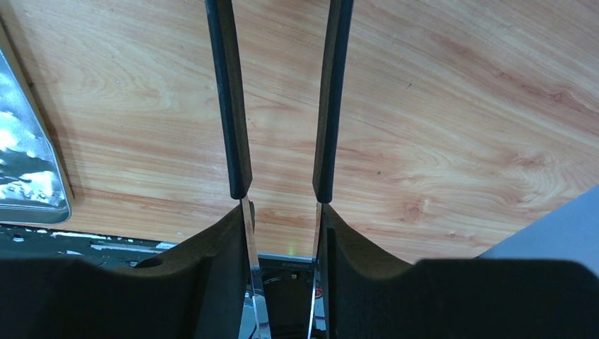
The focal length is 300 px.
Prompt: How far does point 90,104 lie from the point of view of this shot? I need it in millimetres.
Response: 179 mm

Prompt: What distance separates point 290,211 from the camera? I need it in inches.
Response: 11 in

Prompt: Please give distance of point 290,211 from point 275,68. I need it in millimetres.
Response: 144 mm

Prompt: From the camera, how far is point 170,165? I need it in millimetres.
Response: 222 mm

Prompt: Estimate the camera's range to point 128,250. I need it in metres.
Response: 0.30 m

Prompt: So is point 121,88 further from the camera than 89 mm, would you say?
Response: yes

